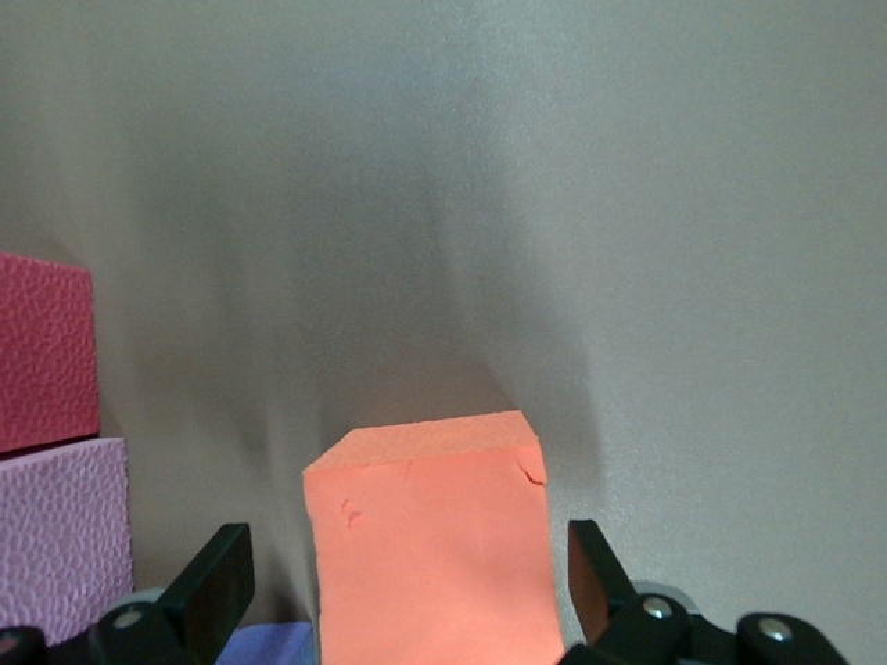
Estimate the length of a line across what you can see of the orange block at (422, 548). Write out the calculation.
Real size: about 5.4 cm
Opposite edges: (317, 560), (547, 535)
Size in pixels = sqrt((547 - 317)^2 + (560 - 535)^2) = 231 px
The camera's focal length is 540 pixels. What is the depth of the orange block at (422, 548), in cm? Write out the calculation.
Depth = focal length * real size / size in pixels = 540 * 5.4 / 231 = 12.6 cm
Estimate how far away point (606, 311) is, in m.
0.186
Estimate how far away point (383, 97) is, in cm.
19.3
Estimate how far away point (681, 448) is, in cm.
18.4
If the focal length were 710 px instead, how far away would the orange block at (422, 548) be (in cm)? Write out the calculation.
Depth = focal length * real size / size in pixels = 710 * 5.4 / 231 = 16.6 cm
